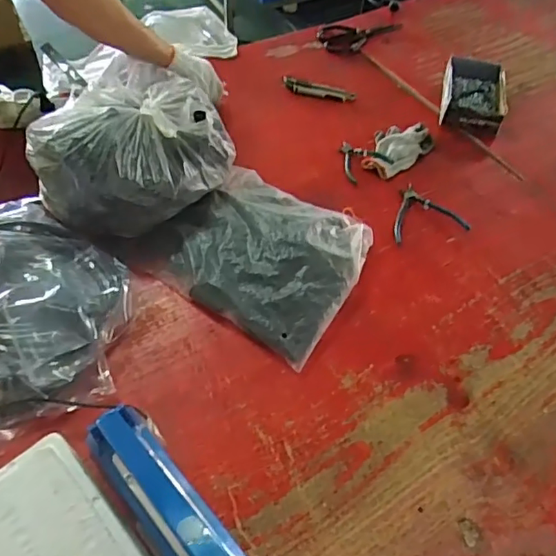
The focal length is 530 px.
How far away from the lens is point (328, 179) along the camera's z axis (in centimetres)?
103.5

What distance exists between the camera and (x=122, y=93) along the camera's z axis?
91.7cm

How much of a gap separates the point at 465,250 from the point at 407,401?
1.030 feet

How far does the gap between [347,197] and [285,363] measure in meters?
0.378

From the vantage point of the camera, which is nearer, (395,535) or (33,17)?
(395,535)

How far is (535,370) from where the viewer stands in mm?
775

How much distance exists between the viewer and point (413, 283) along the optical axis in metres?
0.874

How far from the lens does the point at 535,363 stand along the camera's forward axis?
78.1cm

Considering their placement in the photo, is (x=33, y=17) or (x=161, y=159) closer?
(x=161, y=159)

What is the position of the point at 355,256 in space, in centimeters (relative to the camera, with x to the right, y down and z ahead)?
(12.4, -3.4, 84.6)

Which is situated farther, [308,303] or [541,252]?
[541,252]

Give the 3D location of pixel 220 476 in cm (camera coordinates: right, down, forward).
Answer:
(-7.3, 25.2, 67.4)

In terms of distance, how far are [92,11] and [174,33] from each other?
424mm

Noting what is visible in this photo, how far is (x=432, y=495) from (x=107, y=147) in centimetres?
67.4

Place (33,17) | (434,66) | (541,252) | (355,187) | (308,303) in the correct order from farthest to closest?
1. (33,17)
2. (434,66)
3. (355,187)
4. (541,252)
5. (308,303)

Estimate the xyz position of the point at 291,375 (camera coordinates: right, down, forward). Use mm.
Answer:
(19, 140, 758)

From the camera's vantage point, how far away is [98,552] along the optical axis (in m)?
0.551

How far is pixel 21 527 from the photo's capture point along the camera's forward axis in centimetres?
57.0

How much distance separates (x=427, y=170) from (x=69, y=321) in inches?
27.50

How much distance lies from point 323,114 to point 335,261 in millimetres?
448

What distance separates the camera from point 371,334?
808mm

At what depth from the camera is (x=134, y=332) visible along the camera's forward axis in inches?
31.10

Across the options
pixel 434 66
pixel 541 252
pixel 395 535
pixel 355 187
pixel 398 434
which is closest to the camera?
pixel 395 535
